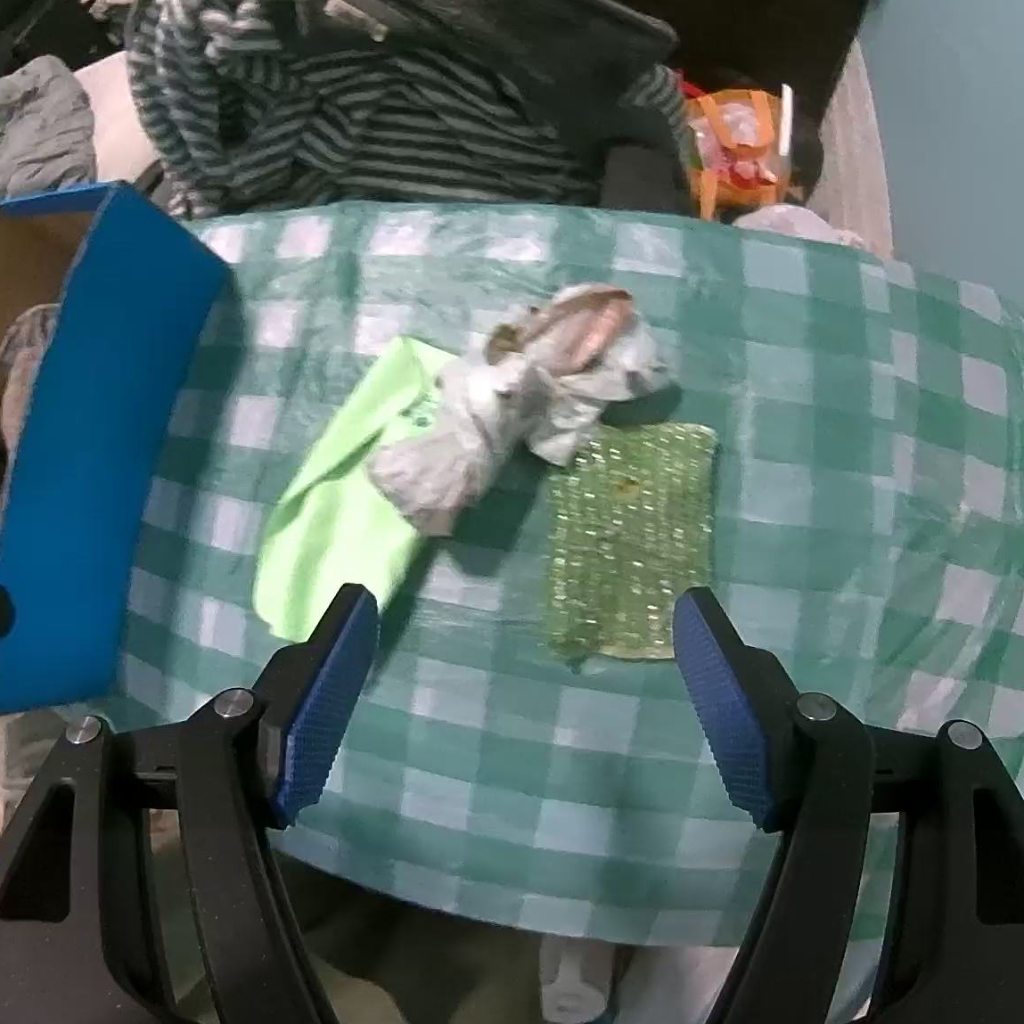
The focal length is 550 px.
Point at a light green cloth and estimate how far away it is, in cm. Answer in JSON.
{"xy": [333, 497], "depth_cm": 26.8}
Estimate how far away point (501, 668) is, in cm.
24.4
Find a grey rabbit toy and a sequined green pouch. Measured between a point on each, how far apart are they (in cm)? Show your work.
Grey rabbit toy: pixel (520, 408), depth ≈ 23.0 cm
Sequined green pouch: pixel (632, 542), depth ≈ 23.4 cm
Difference across the image ≈ 7.5 cm
Depth difference = 23.4 − 23.0 = 0.4 cm
Distance = √(difference across the image² + depth difference²) = √(7.5² + 0.4²) = 7.5 cm
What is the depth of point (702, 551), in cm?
23.2
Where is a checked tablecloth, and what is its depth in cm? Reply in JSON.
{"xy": [859, 381], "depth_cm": 24.1}
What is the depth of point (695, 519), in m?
0.233
